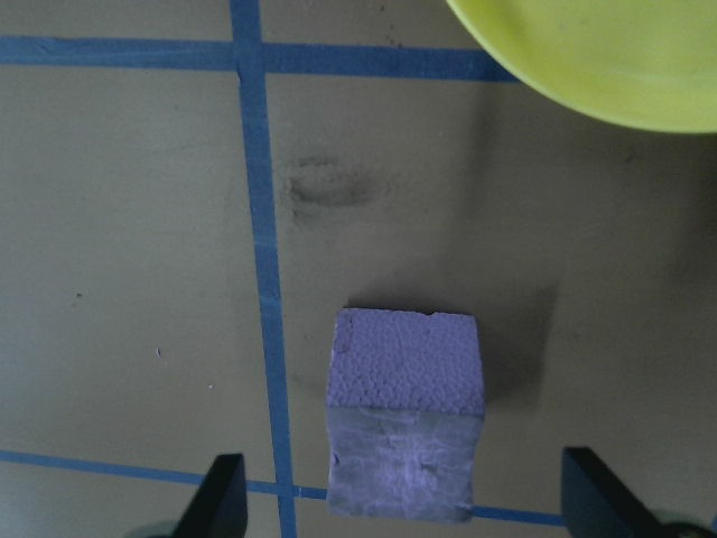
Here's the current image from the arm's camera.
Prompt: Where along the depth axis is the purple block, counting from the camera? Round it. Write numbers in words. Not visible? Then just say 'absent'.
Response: eighteen centimetres

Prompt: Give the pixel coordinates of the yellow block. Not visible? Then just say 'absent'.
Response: absent

